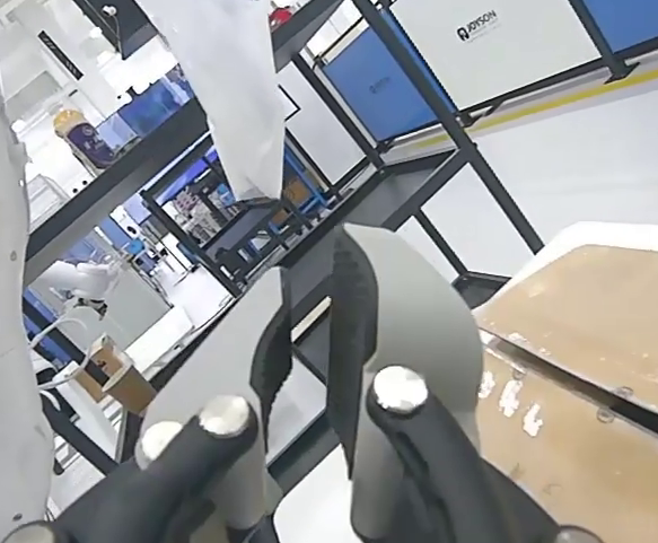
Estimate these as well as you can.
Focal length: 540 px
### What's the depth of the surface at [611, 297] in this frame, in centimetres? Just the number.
34.8

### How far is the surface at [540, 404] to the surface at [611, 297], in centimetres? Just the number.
8.9

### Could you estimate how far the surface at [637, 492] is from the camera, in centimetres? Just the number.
24.1

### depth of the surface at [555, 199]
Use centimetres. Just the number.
201.6

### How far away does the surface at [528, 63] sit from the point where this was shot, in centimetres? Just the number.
299.3

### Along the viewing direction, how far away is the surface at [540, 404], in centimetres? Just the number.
31.7

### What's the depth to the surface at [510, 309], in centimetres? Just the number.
40.5

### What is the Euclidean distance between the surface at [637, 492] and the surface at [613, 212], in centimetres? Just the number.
167.0

